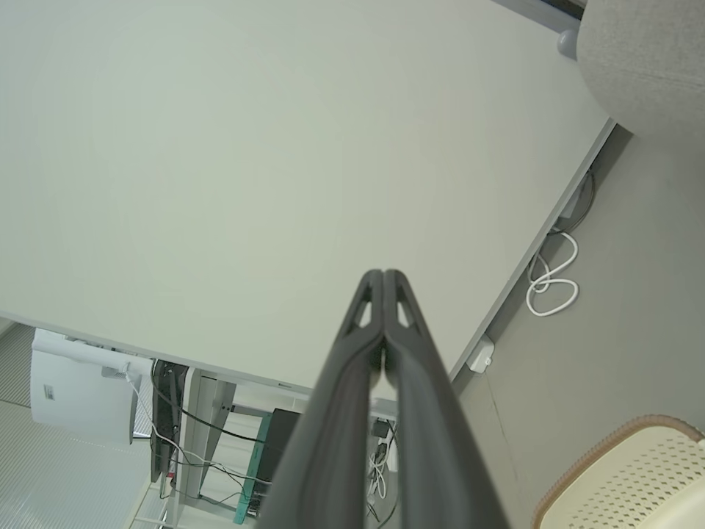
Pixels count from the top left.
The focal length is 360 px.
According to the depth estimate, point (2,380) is 2.532 m from the camera.
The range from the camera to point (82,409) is 1.348 m.
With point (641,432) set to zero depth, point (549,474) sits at 0.276 m.
